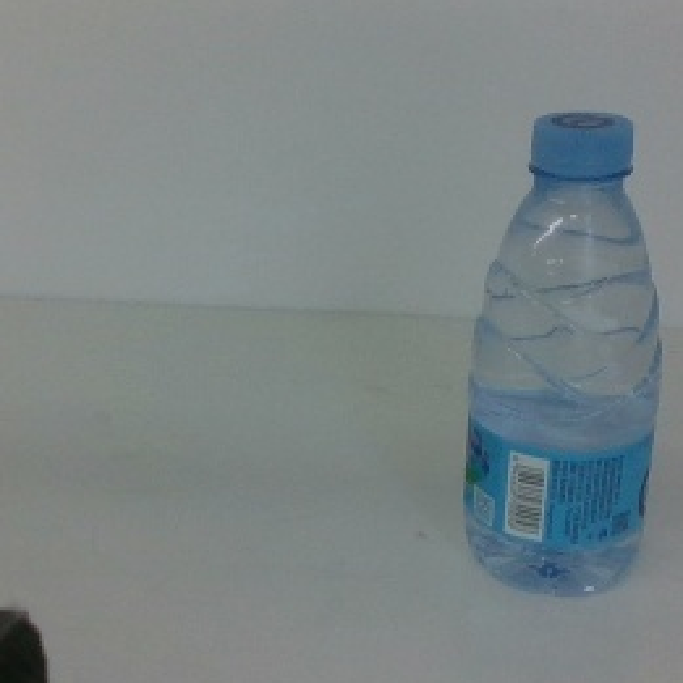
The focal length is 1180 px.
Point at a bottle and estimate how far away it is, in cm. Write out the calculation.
Location: (563, 367)
Edges: (546, 589), (589, 112)
Apparent span = √((589 - 546)² + (589 - 112)²) = 479 px
True span ≈ 16.3 cm
Depth = focal length · true span / apparent span = 1180 · 16.3 / 479 = 40.2 cm
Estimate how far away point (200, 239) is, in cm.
64.6
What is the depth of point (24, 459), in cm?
51.3
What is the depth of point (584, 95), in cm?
58.9
